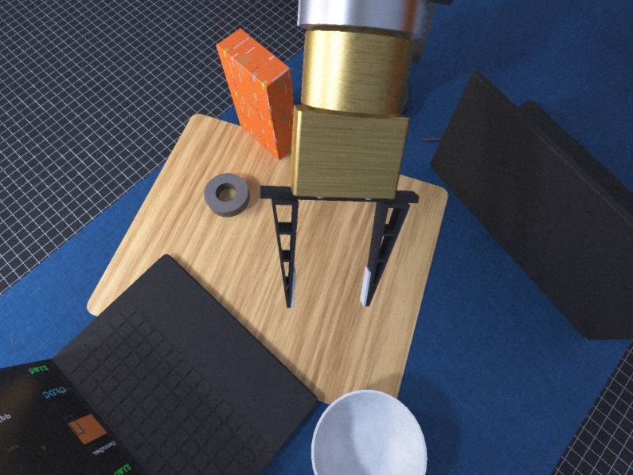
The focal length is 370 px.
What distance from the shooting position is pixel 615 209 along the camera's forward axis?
1.119 ft

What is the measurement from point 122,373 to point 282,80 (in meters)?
0.428

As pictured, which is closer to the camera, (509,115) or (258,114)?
(509,115)

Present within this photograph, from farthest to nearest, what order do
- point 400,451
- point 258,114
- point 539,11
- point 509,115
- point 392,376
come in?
point 539,11 > point 258,114 > point 392,376 > point 400,451 > point 509,115

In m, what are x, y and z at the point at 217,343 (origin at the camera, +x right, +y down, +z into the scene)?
(-0.133, 0.142, 0.492)

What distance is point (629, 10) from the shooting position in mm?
717

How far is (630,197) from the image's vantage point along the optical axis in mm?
568

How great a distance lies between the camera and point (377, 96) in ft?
0.677

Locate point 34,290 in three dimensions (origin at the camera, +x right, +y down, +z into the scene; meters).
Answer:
(-0.406, 0.076, 0.527)

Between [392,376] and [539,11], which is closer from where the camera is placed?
[392,376]

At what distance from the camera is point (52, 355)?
0.498 m

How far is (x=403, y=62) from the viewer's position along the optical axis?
0.207 meters

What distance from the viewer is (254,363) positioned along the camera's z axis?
1.585 feet

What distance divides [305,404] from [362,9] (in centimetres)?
43.4

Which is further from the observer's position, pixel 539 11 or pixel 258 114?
pixel 539 11

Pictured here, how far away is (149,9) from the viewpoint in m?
1.541

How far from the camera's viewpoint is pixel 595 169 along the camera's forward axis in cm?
58.4

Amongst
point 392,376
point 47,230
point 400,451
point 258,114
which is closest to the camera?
point 400,451

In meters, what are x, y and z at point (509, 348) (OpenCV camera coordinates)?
(0.266, 0.153, 0.503)

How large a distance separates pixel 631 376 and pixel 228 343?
1209 millimetres

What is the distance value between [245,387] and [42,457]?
21.3 cm

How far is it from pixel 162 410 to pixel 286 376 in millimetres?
160

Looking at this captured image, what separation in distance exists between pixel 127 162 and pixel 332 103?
1290mm
